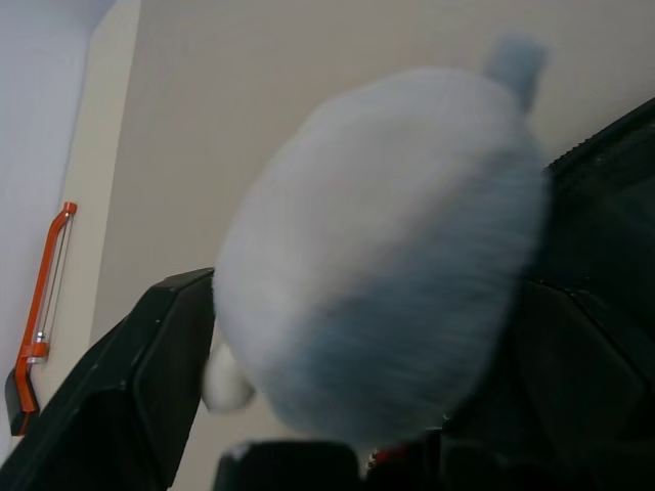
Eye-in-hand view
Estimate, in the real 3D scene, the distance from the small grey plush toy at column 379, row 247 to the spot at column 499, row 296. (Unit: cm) approx. 2.9 cm
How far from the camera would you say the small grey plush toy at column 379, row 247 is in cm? approx. 6.9 cm
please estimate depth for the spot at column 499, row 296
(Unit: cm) approx. 7.9 cm
